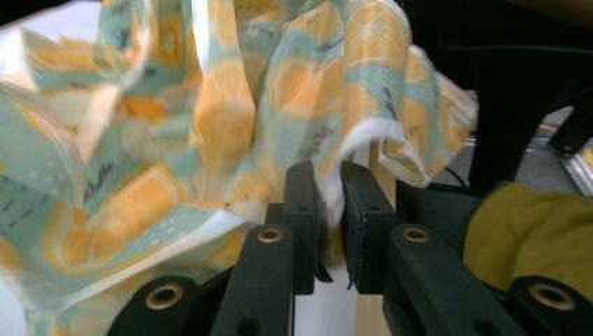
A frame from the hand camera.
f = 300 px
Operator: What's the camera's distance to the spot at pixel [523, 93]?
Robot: approx. 37.2 cm
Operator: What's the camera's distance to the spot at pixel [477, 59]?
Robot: approx. 33.8 cm
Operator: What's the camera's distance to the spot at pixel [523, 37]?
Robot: approx. 32.7 cm
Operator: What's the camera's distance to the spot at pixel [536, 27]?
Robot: approx. 32.4 cm
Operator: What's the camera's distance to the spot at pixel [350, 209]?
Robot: approx. 8.8 cm
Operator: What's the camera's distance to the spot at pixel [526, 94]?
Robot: approx. 37.4 cm
